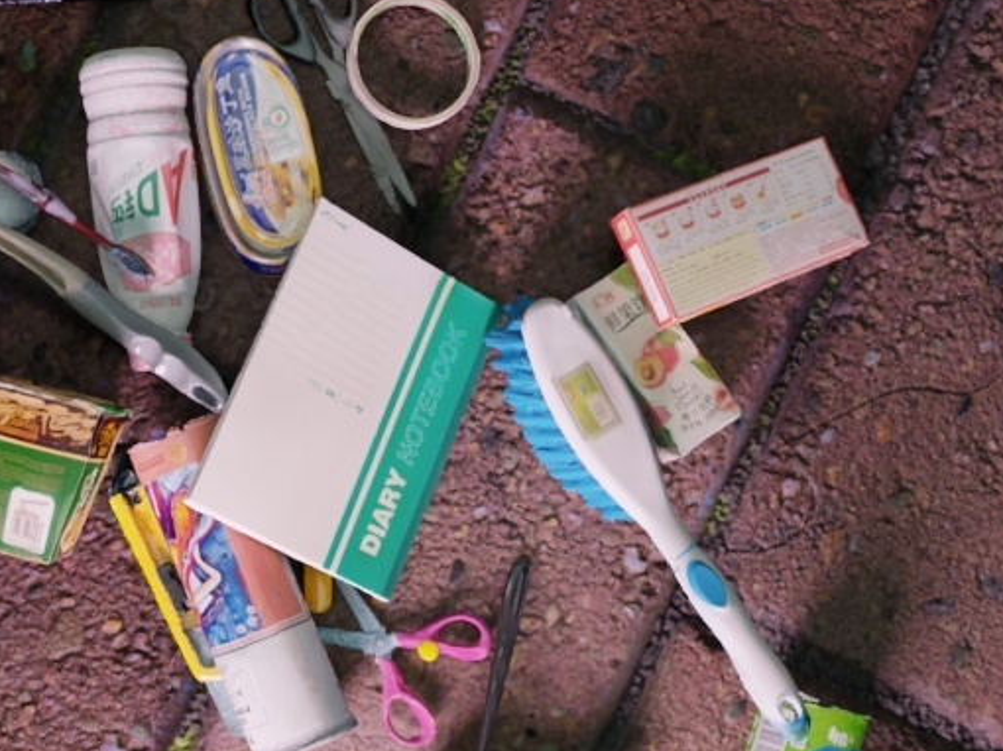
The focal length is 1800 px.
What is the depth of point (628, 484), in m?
1.09
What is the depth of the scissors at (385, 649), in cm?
115.8
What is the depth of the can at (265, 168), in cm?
114.6
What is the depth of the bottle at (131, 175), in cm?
113.7
